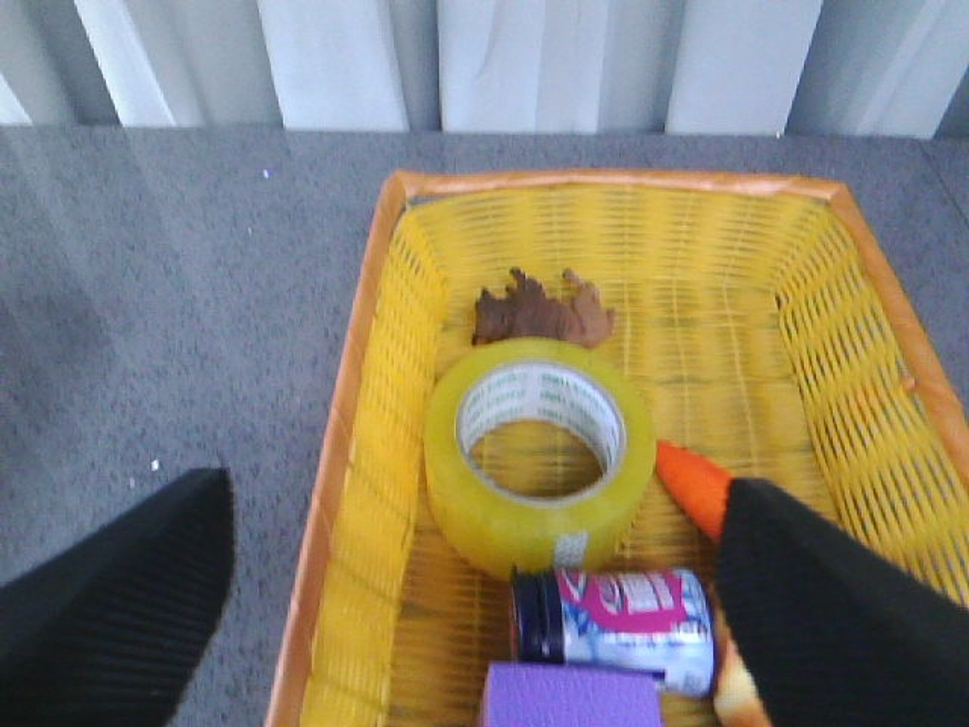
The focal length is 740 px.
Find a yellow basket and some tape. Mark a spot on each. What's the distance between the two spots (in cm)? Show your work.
Yellow basket: pixel (772, 344), depth ≈ 44.6 cm
Tape: pixel (556, 382), depth ≈ 38.7 cm
Offset across the image ≈ 13.6 cm
Depth offset = 44.6 - 38.7 = 5.9 cm
Distance = √(offset across the image² + depth offset²) = √(13.6² + 5.9²) = 14.8 cm
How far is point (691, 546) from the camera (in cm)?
36.8
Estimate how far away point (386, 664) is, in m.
0.327
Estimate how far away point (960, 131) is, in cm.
61.2
